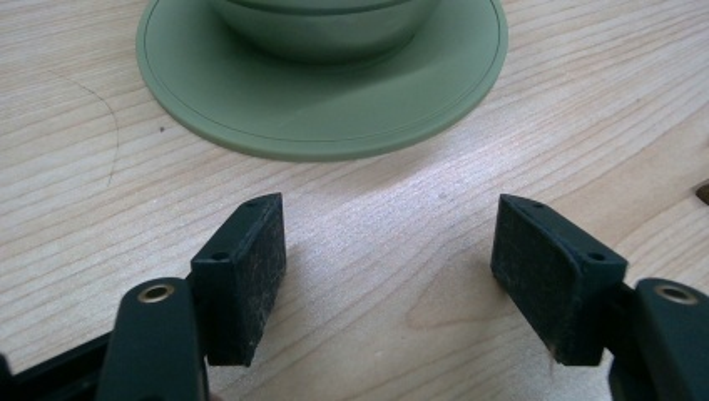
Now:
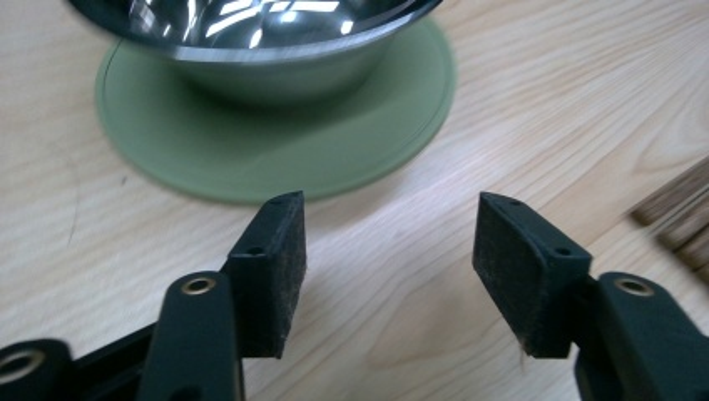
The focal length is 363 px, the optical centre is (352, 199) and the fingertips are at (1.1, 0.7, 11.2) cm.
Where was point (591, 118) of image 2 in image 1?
[655, 89]
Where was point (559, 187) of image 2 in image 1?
[617, 159]
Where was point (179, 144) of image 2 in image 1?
[218, 95]
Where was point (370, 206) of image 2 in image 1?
[412, 166]
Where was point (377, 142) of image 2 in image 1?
[421, 103]
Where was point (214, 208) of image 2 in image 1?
[252, 159]
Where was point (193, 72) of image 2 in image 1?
[233, 15]
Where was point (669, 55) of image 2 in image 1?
out of view
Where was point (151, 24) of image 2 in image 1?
out of view
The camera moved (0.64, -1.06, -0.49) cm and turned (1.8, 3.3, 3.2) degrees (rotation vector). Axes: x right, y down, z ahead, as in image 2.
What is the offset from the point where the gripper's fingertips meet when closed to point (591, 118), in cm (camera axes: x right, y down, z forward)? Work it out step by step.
In image 1: (655, 89)
Lens distortion: small
Corrected for the turn = (655, 89) rotated by (-1.8, -3.3, -3.2) degrees = (613, 91)
Parallax in y = 91 - 118 = -27 px
Pixels from centre = 91 - 199 = -108 px
Depth = (focal length · move down - pixels from centre · move ahead) / parallax = (363 · (-1.06) - (-108) · (-0.49)) / (-27) = (-384.78 - 52.92) / (-27) = -437.7 / (-27) = 16.2 cm
Right of the camera ≈ 10.8 cm
Down from the camera ≈ -3.7 cm
Offset = (right, down, depth) - fingertips = (10.8, -3.7, 16.2) - (1.1, 0.7, 11.2) = (9.7, -4.4, 5.0) cm
Between the fingers? no
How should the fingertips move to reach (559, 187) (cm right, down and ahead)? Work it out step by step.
In image 1: (617, 159)
Lens distortion: small
Corrected for the turn = (617, 159) rotated by (-1.8, -3.3, -3.2) degrees = (583, 158)
Parallax in y = 158 - 187 = -29 px
Pixels from centre = 158 - 199 = -41 px
Depth = (focal length · move down - pixels from centre · move ahead) / parallax = (363 · (-1.06) - (-41) · (-0.49)) / (-29) = (-384.78 - 20.09) / (-29) = -404.87 / (-29) = 14.0 cm
Right of the camera = (x - centre x) · depth / focal length = (559 - 352) · 14.0 / 363 = 8.0 cm
Down from the camera = (y - centre y) · depth / focal length = (187 - 199) · 14.0 / 363 = -0.5 cm
Offset = (right, down, depth) - fingertips = (8.0, -0.5, 14.0) - (1.1, 0.7, 11.2) = (6.9, -1.2, 2.8) cm
Between the fingers? no
